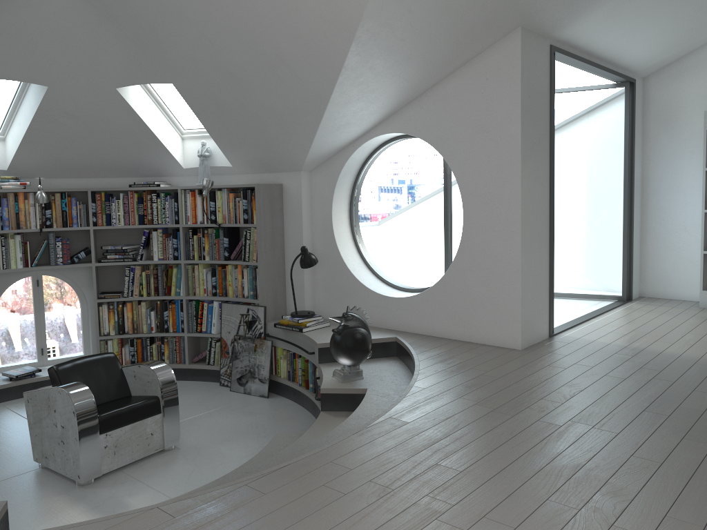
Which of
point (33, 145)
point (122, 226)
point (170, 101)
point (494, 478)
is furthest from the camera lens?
point (170, 101)

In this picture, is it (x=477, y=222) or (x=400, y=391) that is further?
(x=477, y=222)

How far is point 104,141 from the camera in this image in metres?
6.07

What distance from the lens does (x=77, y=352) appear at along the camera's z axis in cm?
3090

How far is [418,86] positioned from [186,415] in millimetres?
3483

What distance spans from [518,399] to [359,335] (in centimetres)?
135

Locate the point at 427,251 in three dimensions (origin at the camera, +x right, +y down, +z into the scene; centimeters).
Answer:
(307, 20, 2531)

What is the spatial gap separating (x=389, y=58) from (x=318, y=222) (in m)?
2.14

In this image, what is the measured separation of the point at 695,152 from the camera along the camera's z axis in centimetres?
653

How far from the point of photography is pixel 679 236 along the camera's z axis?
22.0 ft

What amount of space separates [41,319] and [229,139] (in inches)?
113

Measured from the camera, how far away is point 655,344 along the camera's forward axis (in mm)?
4841

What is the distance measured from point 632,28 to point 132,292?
5.43m

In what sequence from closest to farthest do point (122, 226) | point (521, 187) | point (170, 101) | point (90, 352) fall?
point (521, 187), point (122, 226), point (90, 352), point (170, 101)

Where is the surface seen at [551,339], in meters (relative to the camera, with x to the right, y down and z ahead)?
(1.64, 0.77, 5.08)

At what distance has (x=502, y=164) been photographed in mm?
4735

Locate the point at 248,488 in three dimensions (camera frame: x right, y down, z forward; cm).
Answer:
(-44, 102, 258)

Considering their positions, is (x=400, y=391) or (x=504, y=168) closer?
(x=400, y=391)

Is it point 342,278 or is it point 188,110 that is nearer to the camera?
point 342,278

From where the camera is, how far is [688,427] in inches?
123

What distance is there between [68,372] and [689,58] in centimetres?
670

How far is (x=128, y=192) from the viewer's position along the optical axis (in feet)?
20.9

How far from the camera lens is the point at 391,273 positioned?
25.8m
